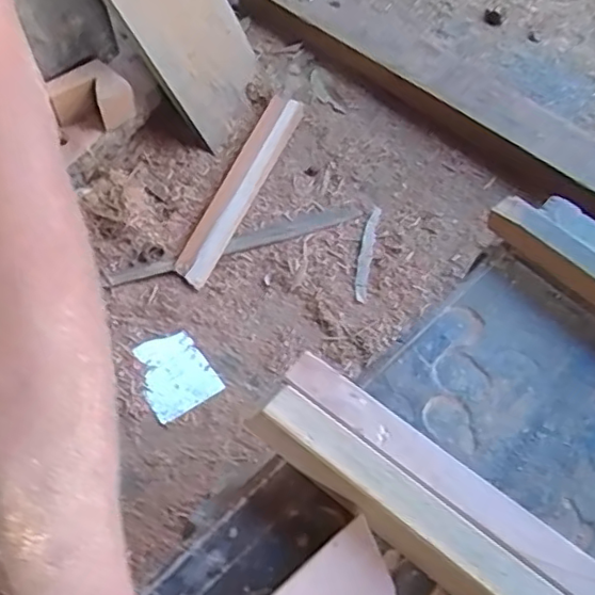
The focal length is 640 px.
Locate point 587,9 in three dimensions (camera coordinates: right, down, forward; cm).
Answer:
(77.4, -77.1, 169.8)

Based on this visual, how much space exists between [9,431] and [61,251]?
79 mm

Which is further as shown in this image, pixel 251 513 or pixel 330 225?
pixel 330 225

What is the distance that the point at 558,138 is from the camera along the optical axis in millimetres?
1198

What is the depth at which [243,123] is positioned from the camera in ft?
4.374

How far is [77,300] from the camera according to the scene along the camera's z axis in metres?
0.260

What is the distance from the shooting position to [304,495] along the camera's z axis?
0.429 metres

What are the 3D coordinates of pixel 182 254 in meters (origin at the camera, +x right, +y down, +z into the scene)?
(-0.206, -0.078, 1.143)

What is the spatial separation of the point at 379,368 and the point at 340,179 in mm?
844

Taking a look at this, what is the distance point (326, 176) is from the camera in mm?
1274

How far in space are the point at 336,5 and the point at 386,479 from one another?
1388 mm

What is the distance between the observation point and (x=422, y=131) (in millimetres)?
1353

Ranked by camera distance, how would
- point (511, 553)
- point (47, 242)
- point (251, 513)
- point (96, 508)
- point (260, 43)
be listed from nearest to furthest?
point (47, 242) → point (96, 508) → point (511, 553) → point (251, 513) → point (260, 43)

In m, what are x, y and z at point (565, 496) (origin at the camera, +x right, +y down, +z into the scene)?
(0.185, 0.137, 0.439)

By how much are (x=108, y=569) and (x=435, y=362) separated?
288 millimetres

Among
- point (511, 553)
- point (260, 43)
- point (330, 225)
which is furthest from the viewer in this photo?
point (260, 43)

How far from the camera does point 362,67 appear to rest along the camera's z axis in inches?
56.22

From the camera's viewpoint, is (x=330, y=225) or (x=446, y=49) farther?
(x=446, y=49)

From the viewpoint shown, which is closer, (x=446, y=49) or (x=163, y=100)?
(x=163, y=100)

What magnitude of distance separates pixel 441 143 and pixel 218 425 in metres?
0.762

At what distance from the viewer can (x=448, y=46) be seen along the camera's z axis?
1.514m

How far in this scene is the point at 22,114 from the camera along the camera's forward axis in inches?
9.44

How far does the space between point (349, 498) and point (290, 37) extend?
134.2 cm
